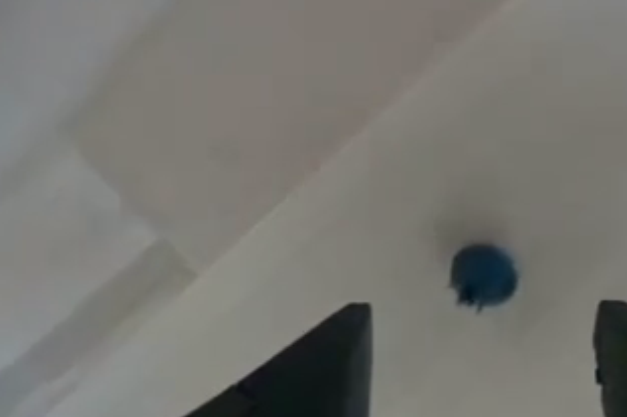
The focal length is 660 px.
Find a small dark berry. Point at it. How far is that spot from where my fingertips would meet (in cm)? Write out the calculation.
Where the fingertips would meet: pixel (467, 331), depth ≈ 11.0 cm
Small dark berry: pixel (484, 274), depth ≈ 14.6 cm
Ahead = object depth − fingertip depth = 14.6 − 11.0 = 3.6 cm
Right of the fingertips ≈ 0.7 cm
Down from the fingertips ≈ -0.6 cm
Distance = √(ahead² + right² + down²) = √(3.6² + 0.7² + (-0.6)²) = 3.7 cm
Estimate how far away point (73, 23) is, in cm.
14.3
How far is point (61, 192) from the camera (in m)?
0.154
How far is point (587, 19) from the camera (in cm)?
13.5
